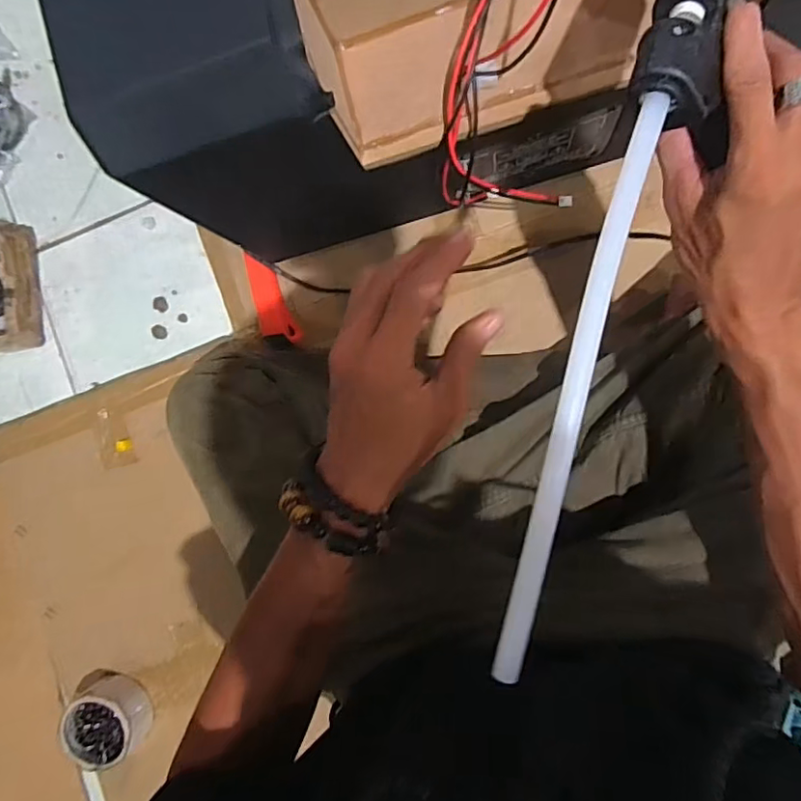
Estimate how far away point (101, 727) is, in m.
0.66
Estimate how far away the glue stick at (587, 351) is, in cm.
26.2
